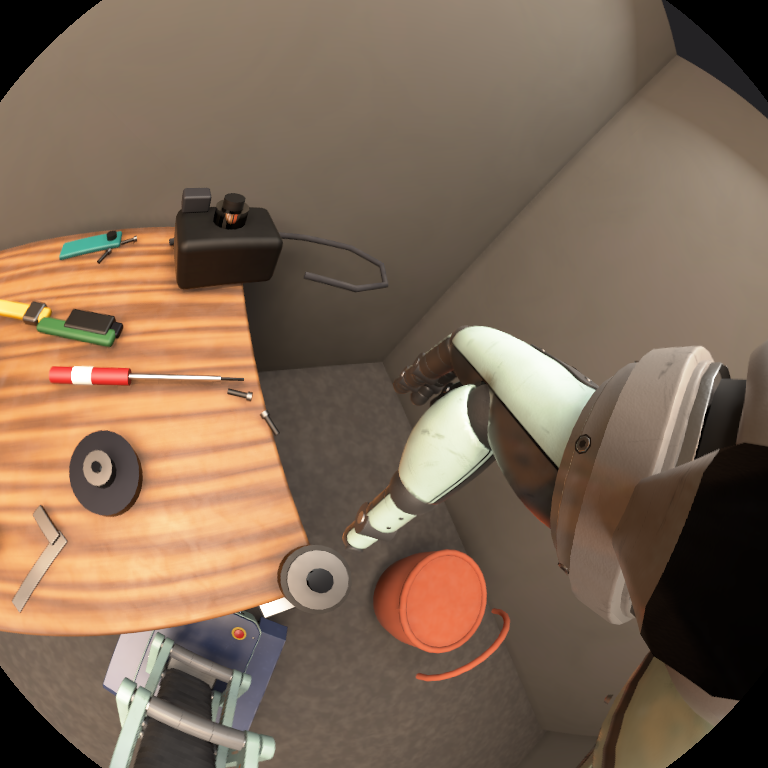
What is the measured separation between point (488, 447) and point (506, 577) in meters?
1.567

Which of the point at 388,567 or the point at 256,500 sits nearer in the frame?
the point at 256,500

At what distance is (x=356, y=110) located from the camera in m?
0.448

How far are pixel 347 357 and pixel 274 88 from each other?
1.307 meters

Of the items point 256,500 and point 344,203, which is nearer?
point 256,500

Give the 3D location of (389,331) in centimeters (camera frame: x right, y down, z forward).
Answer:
(2.9, -27.3, 147.8)

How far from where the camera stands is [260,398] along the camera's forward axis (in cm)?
45.1

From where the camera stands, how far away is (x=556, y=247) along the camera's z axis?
868mm

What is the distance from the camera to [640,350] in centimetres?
68.2

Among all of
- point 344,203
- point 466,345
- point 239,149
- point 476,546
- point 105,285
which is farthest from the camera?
point 476,546

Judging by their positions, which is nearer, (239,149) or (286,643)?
(239,149)

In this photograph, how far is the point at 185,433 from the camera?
35.4 cm

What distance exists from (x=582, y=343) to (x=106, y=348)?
1304mm

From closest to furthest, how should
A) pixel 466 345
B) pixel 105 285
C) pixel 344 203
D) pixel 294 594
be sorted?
pixel 466 345, pixel 294 594, pixel 105 285, pixel 344 203

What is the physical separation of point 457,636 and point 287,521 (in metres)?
0.996

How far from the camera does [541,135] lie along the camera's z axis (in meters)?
0.599

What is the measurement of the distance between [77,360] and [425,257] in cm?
112.2

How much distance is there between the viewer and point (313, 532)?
42.04 inches

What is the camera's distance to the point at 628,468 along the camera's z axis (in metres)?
0.031

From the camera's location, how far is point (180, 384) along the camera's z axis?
38.3 centimetres

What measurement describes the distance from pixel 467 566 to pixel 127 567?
3.819ft

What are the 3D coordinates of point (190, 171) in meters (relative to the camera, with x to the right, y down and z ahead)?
(-0.438, -0.481, 0.418)

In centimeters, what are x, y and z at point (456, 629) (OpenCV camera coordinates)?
(28.5, 96.4, 81.3)
